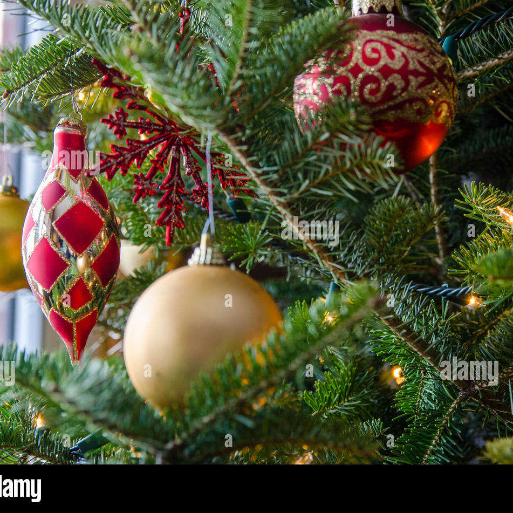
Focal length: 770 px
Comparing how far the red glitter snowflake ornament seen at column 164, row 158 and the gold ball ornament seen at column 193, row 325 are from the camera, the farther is the red glitter snowflake ornament.
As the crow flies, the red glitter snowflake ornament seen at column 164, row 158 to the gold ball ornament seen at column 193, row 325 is 142 millimeters.
